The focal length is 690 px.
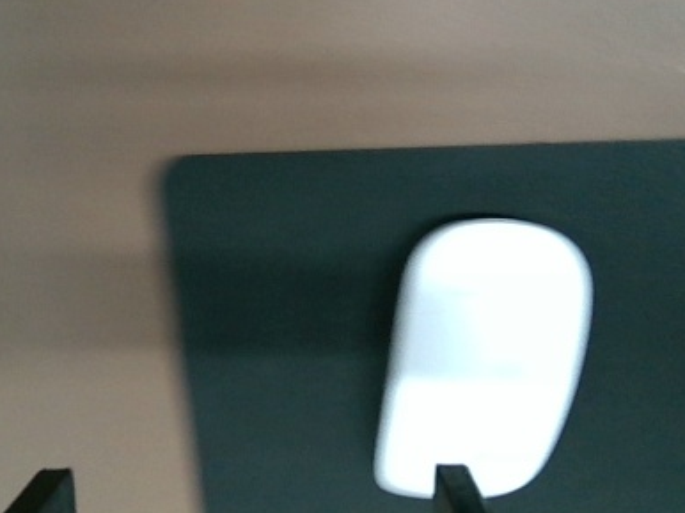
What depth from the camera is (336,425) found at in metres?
0.26

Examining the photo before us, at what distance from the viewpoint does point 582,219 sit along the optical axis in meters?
0.23

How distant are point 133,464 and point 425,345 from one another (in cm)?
12.4

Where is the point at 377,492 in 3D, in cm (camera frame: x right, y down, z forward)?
(1.3, 9.4, 28.1)

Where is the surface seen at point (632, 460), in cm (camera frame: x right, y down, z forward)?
(11.4, 8.0, 28.0)

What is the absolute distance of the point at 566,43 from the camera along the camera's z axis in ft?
0.66

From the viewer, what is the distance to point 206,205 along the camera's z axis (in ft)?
0.71

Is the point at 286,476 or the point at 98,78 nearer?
the point at 98,78

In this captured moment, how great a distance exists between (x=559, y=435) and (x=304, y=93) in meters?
0.17

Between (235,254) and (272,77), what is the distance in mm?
60

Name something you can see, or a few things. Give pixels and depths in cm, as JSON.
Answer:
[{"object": "mouse", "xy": [485, 355], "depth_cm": 23.9}]

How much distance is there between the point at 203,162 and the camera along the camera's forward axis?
210 millimetres

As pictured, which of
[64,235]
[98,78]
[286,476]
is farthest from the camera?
[286,476]

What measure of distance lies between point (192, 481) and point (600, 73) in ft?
0.68

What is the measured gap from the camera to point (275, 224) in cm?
22.2

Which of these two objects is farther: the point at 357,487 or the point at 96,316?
the point at 357,487

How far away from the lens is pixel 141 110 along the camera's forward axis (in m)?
0.20

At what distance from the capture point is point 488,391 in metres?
0.25
